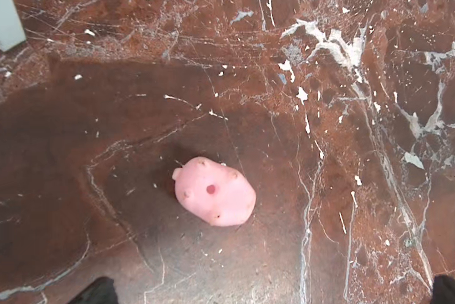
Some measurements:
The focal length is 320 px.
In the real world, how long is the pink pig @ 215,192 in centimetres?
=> 4.9 cm end to end.
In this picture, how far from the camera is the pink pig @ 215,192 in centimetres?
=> 17.8 cm from the camera.
